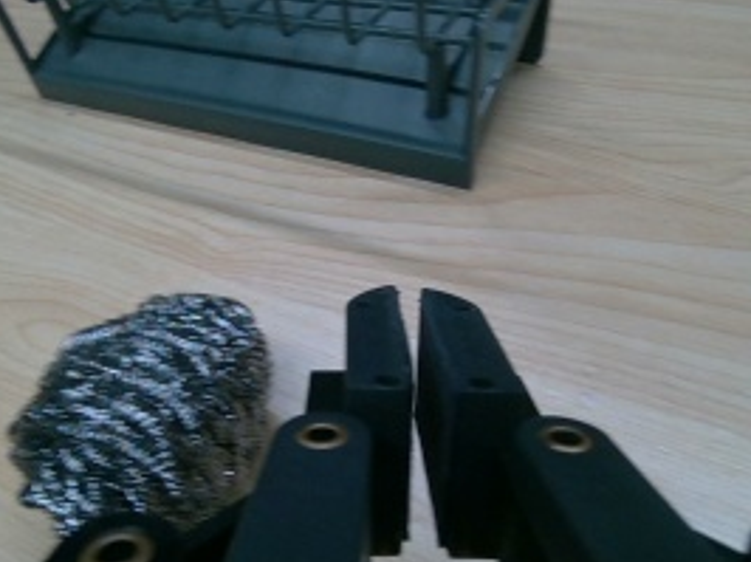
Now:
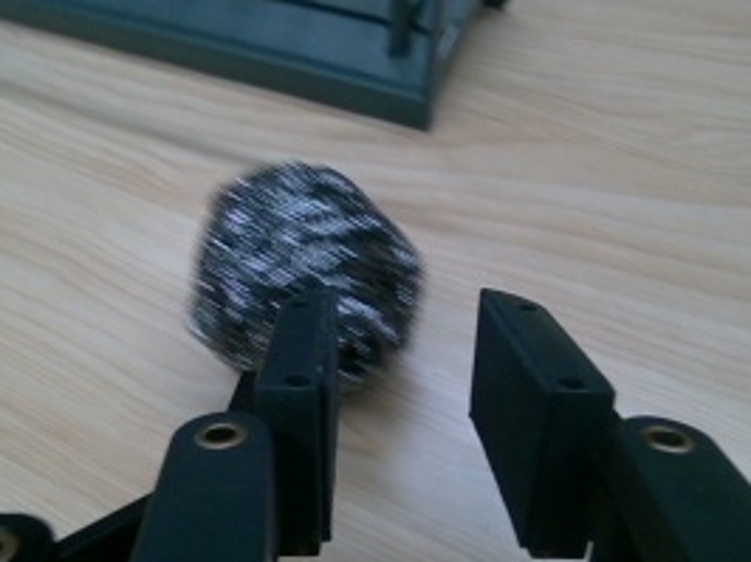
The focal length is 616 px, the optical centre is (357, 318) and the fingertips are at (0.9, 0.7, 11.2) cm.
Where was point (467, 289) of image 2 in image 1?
[517, 347]
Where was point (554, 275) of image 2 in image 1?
[605, 329]
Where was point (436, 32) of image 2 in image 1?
[475, 93]
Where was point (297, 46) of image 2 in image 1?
[338, 113]
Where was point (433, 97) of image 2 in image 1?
[473, 155]
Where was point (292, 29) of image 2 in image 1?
[332, 97]
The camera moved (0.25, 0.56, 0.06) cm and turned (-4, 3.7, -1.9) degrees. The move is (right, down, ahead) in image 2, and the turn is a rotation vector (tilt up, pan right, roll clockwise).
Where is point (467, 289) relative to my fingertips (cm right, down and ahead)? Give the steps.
Match in image 1: (517, 347)
Lens distortion: small
With the camera's turn undone = (517, 347) rotated by (4, -3.7, 1.9) degrees = (475, 308)
Disparity in y = 308 - 289 = 19 px
Pixels from centre = 308 - 318 = -10 px
Depth = (focal length · move down - pixels from centre · move ahead) / disparity = (616 · 0.56 - (-10) · 0.06) / 19 = (344.96 - (-0.6)) / 19 = 345.56 / 19 = 18.2 cm
Right of the camera = (x - centre x) · depth / focal length = (467 - 357) · 18.2 / 616 = 3.2 cm
Down from the camera = (y - centre y) · depth / focal length = (289 - 318) · 18.2 / 616 = -0.9 cm
Offset = (right, down, depth) - fingertips = (3.2, -0.9, 18.2) - (0.9, 0.7, 11.2) = (2.3, -1.6, 7.0) cm
If I closed now, would that point be between the fingertips? no
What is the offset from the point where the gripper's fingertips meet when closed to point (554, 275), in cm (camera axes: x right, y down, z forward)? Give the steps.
Match in image 1: (605, 329)
Lens distortion: small
With the camera's turn undone = (605, 329) rotated by (4, -3.7, 1.9) degrees = (560, 294)
Disparity in y = 294 - 275 = 19 px
Pixels from centre = 294 - 318 = -24 px
Depth = (focal length · move down - pixels from centre · move ahead) / disparity = (616 · 0.56 - (-24) · 0.06) / 19 = (344.96 - (-1.44)) / 19 = 346.4 / 19 = 18.2 cm
Right of the camera = (x - centre x) · depth / focal length = (554 - 357) · 18.2 / 616 = 5.8 cm
Down from the camera = (y - centre y) · depth / focal length = (275 - 318) · 18.2 / 616 = -1.3 cm
Offset = (right, down, depth) - fingertips = (5.8, -1.3, 18.2) - (0.9, 0.7, 11.2) = (4.9, -2.0, 7.0) cm
If I closed now, would that point be between the fingertips? no
